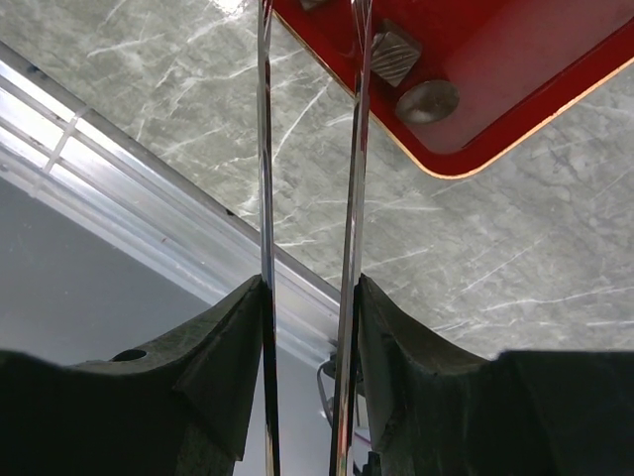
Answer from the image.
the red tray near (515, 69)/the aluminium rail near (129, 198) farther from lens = the aluminium rail
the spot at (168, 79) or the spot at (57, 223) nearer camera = the spot at (168, 79)
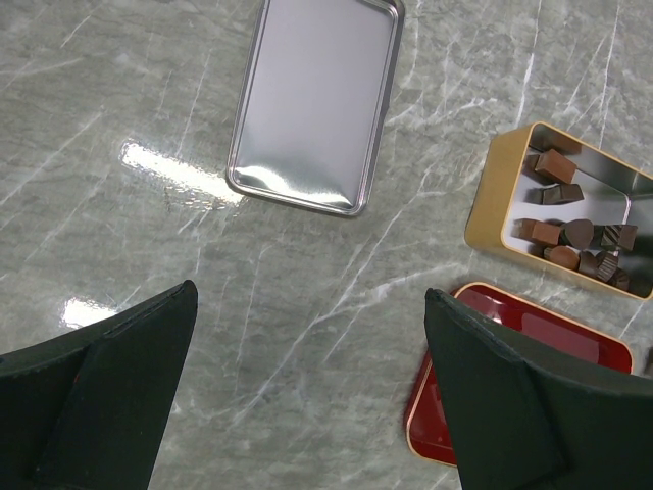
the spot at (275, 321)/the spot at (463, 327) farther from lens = the spot at (275, 321)
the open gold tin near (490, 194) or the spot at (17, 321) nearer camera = the spot at (17, 321)
